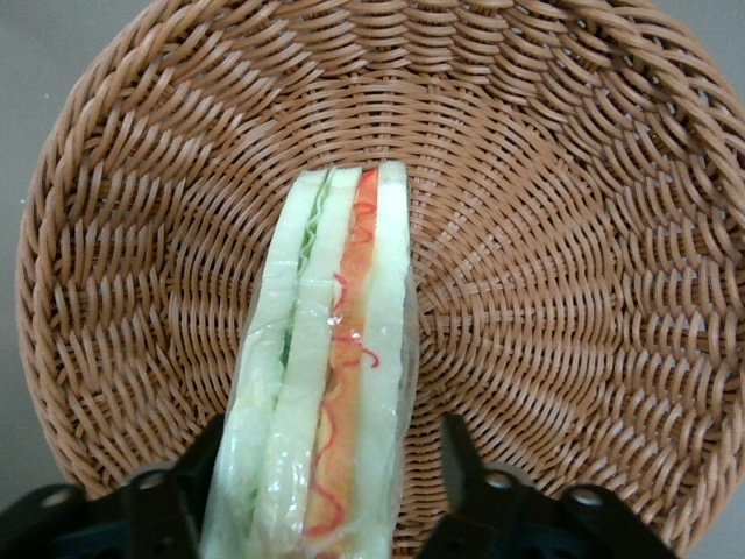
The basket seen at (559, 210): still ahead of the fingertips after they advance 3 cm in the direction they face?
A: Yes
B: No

A

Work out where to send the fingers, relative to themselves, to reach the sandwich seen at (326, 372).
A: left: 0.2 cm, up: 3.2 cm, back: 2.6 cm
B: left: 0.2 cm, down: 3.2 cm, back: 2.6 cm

A

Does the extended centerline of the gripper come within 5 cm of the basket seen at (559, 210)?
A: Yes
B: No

B

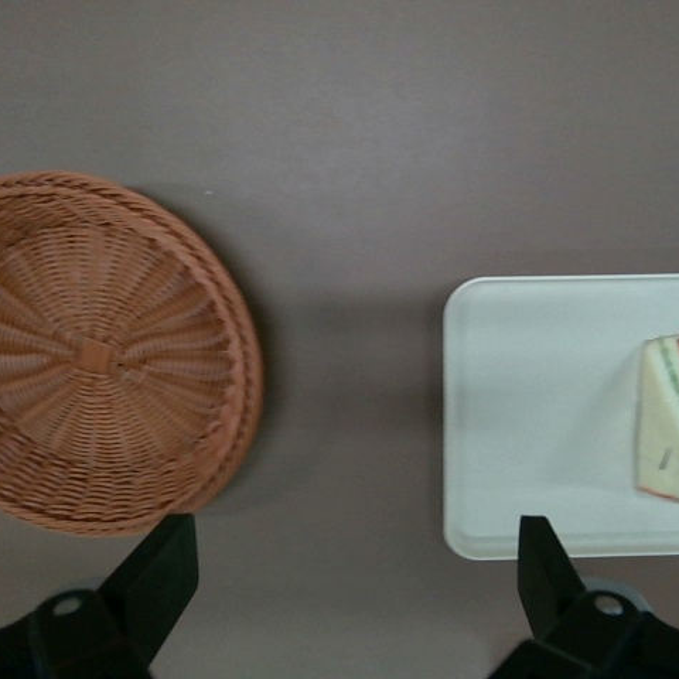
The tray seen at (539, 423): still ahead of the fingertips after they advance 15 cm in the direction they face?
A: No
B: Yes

B

